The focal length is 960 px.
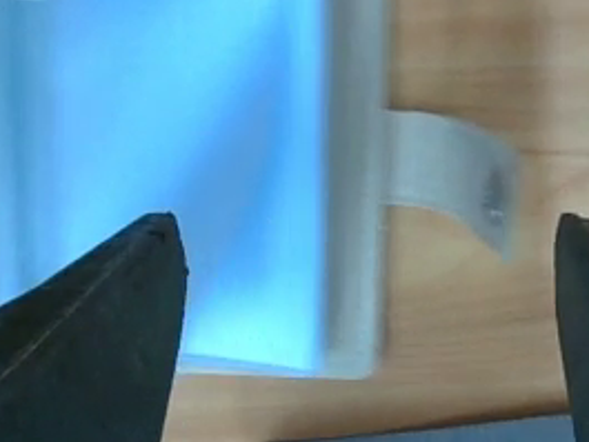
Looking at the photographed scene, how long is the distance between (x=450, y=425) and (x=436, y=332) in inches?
0.92

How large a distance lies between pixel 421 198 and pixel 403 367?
0.135 feet

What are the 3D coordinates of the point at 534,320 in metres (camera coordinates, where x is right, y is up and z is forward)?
(0.056, -0.023, 0.220)

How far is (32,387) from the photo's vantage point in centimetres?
8.9

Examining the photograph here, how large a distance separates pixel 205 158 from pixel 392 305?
55 mm

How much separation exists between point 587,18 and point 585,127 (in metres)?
0.024

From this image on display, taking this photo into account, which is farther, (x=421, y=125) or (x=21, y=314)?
(x=421, y=125)

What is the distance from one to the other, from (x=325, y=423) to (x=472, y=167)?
7.1 centimetres

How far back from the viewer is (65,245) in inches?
8.78

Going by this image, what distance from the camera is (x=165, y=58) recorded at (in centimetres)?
21.0

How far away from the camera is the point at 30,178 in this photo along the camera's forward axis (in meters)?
0.220

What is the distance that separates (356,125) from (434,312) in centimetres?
4.7

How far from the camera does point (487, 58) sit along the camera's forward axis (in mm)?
206

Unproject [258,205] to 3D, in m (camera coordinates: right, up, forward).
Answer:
(-0.007, 0.004, 0.217)

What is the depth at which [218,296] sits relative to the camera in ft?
0.731

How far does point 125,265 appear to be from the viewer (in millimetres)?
123

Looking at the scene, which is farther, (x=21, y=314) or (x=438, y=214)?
(x=438, y=214)

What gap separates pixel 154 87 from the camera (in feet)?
0.694

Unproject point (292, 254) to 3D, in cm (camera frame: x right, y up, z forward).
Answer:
(0.0, -0.7, 22.0)

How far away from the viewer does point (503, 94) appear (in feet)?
0.681
